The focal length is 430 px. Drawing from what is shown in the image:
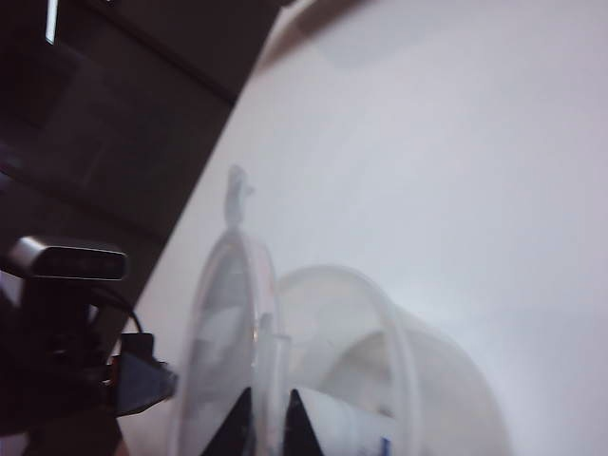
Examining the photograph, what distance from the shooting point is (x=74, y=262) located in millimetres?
321

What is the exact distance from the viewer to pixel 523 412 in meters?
0.184

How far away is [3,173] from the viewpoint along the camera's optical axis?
1.752 meters

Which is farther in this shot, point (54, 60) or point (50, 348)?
point (54, 60)

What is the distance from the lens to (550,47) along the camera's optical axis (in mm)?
261

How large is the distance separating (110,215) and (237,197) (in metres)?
1.611

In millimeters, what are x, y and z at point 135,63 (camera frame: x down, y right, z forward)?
(-723, -770, 1921)

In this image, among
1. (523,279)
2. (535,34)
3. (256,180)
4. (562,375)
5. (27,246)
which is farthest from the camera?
(256,180)

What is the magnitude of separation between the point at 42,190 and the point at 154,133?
522 mm

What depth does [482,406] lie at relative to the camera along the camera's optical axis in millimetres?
195

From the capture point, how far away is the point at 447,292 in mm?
242

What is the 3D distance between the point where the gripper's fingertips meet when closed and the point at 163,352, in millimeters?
512

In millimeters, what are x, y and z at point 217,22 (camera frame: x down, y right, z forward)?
(-963, -436, 2047)

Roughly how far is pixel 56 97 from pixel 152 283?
1.451 metres

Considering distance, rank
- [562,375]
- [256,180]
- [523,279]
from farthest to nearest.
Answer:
[256,180] → [523,279] → [562,375]

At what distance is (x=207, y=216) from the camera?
675 mm

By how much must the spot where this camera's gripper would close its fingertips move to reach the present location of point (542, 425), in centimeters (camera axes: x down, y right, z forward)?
(4.4, 10.4, 8.0)

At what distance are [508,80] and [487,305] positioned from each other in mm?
150

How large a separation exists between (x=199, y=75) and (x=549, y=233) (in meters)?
2.070

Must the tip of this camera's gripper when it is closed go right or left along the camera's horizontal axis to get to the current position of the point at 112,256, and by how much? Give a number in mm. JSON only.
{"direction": "left", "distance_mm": 146}

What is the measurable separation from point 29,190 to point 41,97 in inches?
15.18

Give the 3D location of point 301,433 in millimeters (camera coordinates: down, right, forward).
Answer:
(39, -1, 82)

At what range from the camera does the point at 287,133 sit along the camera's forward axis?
1.820ft

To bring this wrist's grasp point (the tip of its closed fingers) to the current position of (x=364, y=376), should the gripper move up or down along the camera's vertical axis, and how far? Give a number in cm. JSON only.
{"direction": "down", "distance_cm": 3.8}

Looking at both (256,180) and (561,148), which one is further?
(256,180)

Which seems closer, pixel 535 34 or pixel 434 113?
pixel 535 34

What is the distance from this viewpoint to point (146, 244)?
6.641 feet
